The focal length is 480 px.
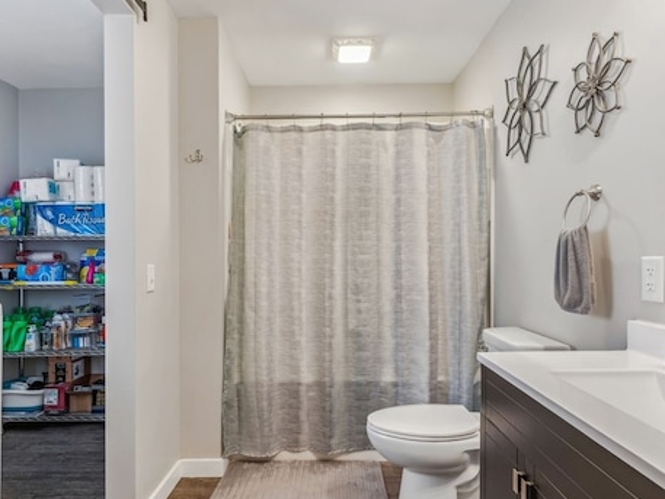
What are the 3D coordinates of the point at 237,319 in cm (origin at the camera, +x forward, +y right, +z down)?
(261, -52, 39)

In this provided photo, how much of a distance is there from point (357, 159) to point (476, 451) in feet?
5.18

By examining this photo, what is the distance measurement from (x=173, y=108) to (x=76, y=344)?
1929 mm

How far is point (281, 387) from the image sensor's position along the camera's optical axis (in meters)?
2.62

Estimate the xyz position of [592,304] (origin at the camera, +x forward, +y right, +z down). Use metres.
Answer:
(1.61, 0.88, 0.19)

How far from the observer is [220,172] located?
2.56m

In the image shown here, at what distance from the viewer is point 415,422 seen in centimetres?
200

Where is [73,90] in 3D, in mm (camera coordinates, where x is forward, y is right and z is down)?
(3712, -1999, -1221)

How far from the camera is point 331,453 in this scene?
264cm

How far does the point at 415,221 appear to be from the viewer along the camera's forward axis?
2625 mm

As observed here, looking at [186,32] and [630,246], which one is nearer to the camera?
[630,246]

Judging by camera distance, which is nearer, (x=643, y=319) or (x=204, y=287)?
(x=643, y=319)

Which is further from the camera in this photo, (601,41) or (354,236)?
(354,236)

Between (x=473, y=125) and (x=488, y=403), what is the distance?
172 centimetres

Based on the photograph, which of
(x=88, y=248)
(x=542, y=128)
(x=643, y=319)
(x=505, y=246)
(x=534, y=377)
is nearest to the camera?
(x=534, y=377)

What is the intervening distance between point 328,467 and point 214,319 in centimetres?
103

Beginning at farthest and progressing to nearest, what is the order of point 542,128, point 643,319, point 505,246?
point 505,246, point 542,128, point 643,319

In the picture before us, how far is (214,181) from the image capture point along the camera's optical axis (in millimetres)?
2542

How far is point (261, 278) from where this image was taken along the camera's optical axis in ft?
8.61

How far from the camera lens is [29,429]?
3284 millimetres

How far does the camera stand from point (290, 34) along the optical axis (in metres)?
2.80

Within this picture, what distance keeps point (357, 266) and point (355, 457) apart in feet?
3.56

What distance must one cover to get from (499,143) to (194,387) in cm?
211
